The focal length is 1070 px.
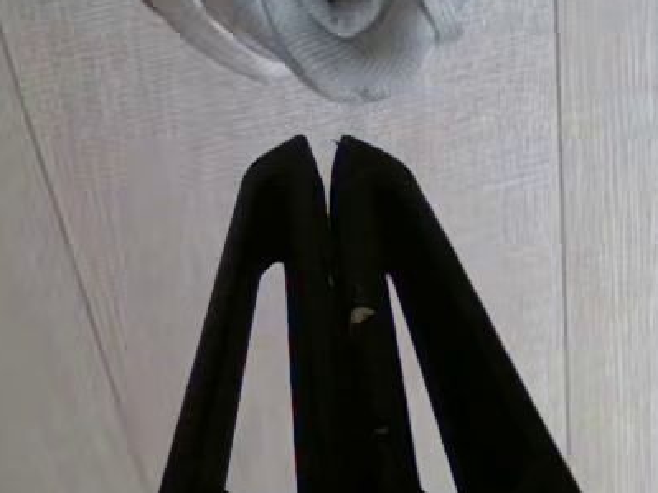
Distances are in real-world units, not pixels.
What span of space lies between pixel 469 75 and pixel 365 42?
5.48 inches

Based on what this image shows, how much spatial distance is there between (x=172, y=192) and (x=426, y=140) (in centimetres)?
10.2

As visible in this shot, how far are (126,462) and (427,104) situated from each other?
0.670ft

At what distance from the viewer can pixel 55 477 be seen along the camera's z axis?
0.46 m

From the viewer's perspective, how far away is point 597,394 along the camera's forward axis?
52.7cm

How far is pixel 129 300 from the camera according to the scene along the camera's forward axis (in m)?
0.42

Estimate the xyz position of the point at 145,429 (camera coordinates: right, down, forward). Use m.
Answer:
(-0.081, 0.079, 0.460)

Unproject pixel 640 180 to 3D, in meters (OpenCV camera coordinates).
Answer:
(0.132, -0.029, 0.465)

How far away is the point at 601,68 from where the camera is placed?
42.9 cm

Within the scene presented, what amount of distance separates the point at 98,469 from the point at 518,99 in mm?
238

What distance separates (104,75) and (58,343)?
0.387 feet

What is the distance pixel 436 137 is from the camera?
16.64 inches

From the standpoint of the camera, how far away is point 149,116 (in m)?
0.39

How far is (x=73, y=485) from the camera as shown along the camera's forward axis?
1.525 feet

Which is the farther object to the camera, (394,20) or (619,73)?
(619,73)

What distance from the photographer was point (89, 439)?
454mm

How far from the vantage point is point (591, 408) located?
53.2 centimetres

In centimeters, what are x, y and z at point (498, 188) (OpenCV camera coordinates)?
(6.9, -2.4, 44.5)
